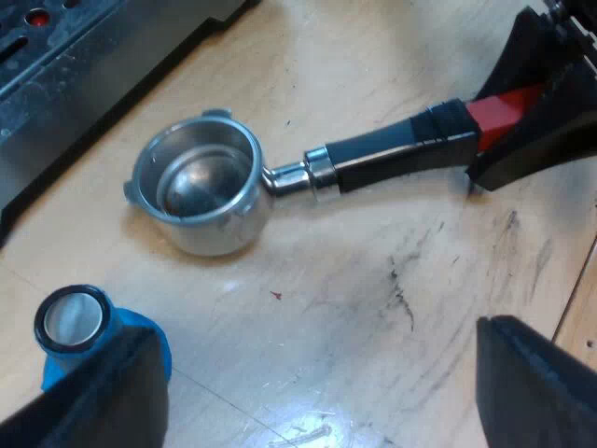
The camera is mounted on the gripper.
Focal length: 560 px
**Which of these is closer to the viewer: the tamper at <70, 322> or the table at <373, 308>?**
the tamper

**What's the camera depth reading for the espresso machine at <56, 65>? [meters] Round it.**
0.25m

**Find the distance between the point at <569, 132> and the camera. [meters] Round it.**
0.26m

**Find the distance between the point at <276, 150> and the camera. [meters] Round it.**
0.31m

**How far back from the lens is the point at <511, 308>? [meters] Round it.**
0.28m

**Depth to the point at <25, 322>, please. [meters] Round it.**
0.25m

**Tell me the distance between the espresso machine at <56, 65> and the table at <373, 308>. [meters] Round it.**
0.18m

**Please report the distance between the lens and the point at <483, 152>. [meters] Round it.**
0.28m

